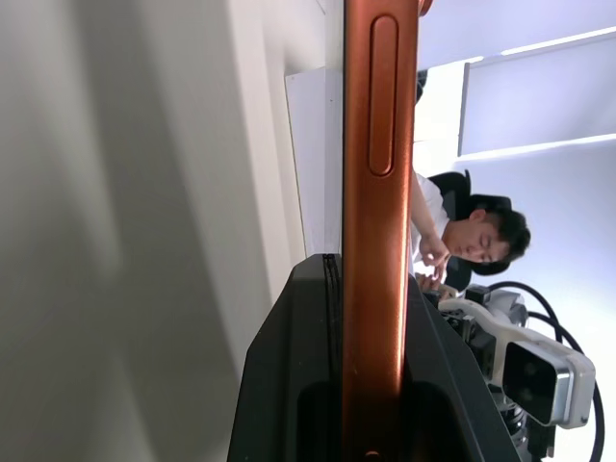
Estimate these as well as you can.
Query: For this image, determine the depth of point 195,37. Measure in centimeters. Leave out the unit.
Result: 13.1
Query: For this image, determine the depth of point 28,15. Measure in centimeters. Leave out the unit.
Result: 7.5
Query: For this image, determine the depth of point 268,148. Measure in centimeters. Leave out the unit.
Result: 18.5
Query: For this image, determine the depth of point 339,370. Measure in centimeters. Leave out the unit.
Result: 6.1
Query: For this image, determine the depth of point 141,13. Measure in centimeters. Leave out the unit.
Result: 10.6
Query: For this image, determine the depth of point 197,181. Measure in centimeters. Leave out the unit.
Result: 12.5
